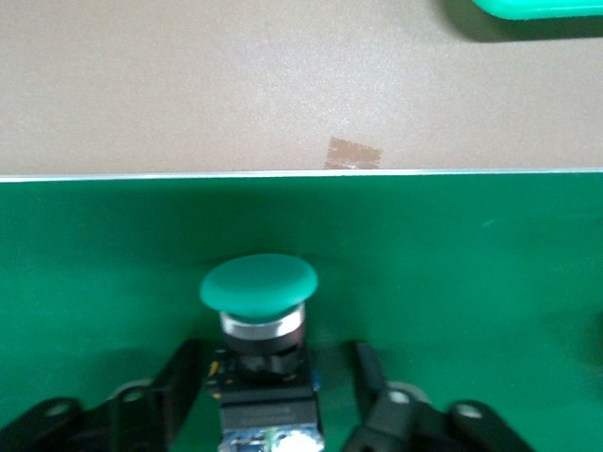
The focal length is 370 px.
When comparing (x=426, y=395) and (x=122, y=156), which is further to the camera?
(x=122, y=156)

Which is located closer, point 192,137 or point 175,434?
point 175,434

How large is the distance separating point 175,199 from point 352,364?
95mm

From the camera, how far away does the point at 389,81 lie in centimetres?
19.6

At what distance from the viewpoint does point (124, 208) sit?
0.13 metres

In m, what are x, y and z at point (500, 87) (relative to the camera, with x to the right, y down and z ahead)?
(0.108, -0.077, 0.198)

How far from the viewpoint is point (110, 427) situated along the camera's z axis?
0.10 metres

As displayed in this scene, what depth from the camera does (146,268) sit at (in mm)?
136

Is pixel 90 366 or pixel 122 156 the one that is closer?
pixel 90 366

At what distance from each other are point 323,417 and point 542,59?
8.41 inches

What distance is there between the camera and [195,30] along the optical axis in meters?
0.19

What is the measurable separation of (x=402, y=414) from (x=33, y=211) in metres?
0.14

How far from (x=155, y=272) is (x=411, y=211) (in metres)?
0.10

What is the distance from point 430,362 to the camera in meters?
0.15

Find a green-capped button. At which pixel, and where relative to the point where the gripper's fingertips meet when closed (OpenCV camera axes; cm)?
(259, 287), offset (-0.4, -4.0, -4.5)

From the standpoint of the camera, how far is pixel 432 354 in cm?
14.7

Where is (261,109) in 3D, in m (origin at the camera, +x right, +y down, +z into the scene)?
(-0.023, -0.064, 0.196)

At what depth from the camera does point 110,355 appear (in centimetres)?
14.3
